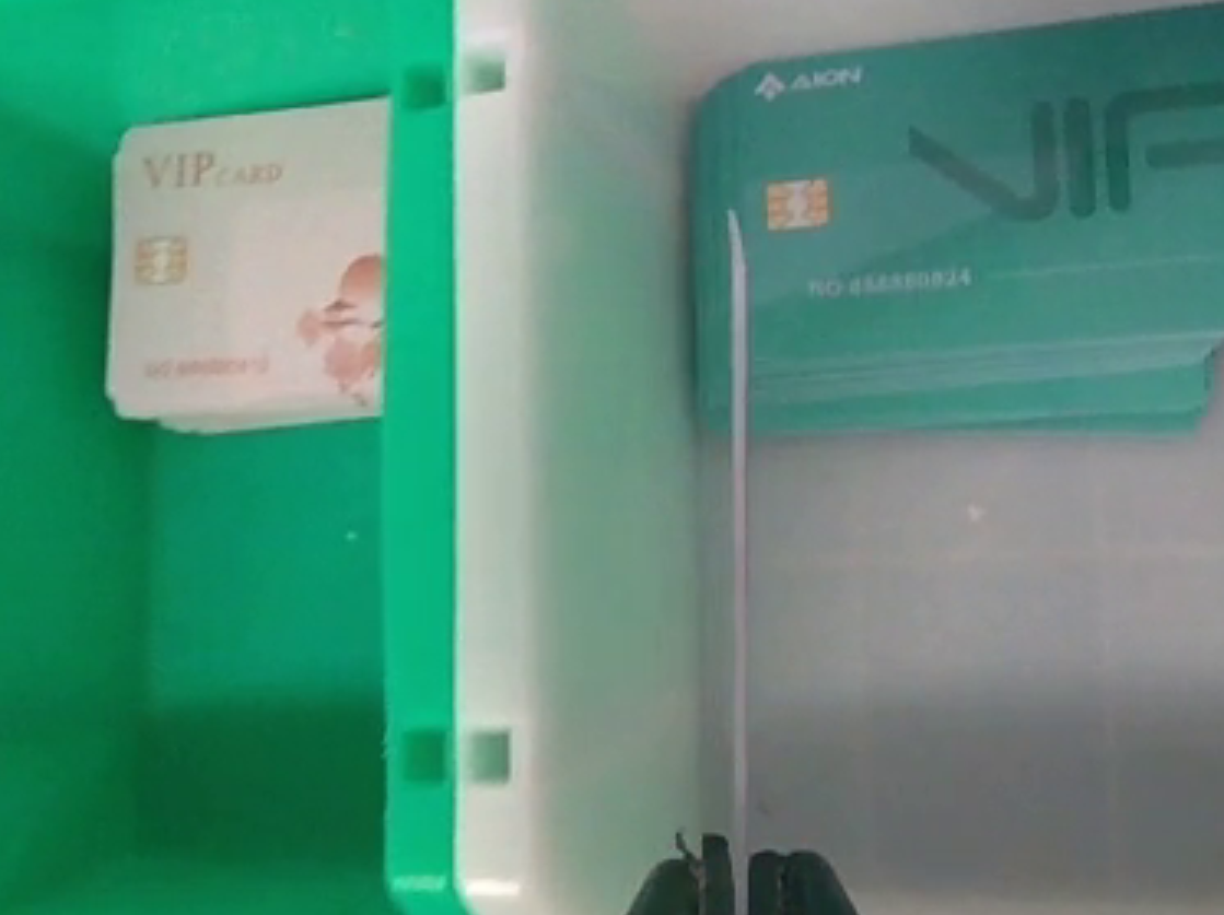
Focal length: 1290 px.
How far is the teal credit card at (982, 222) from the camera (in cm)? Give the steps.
True size: about 5.8 cm
Edges: (969, 38), (994, 385)
Size in pixels = sqrt((994 - 969)^2 + (385 - 38)^2) = 348 px
Depth = focal length * true size / size in pixels = 1290 * 5.8 / 348 = 21.5 cm
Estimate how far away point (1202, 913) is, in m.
0.203
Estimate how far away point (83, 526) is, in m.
0.249
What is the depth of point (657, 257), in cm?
21.6
